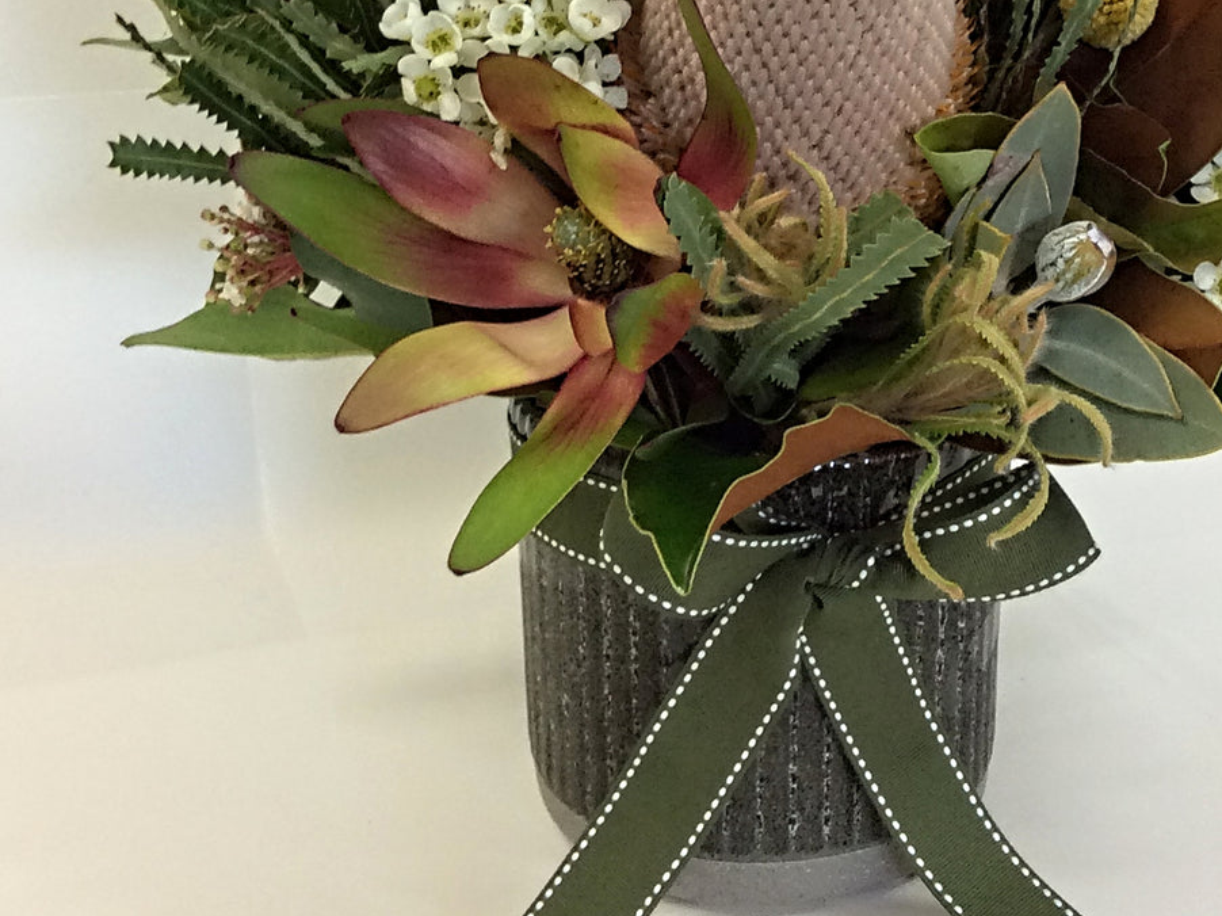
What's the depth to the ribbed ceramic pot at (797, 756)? The ribbed ceramic pot at (797, 756) lies at roughly 831 millimetres from the camera.
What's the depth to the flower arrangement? The flower arrangement lies at roughly 738 millimetres from the camera.
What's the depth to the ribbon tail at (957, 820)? The ribbon tail at (957, 820) lies at roughly 836 millimetres from the camera.
